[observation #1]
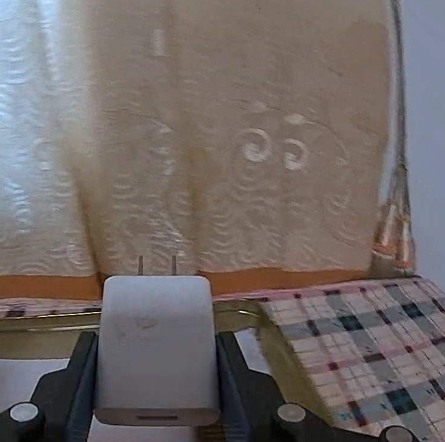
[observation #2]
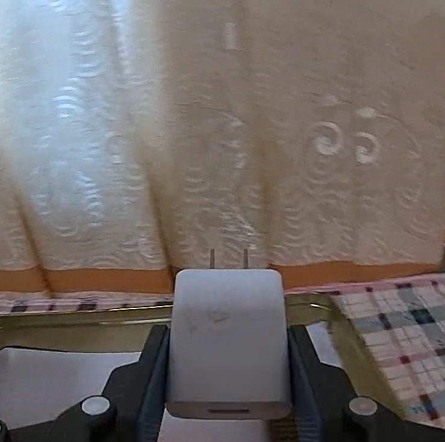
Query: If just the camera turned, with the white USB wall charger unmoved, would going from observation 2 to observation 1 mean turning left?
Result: no
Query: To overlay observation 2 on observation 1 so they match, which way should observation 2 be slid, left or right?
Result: left
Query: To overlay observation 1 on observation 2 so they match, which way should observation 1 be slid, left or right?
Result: right
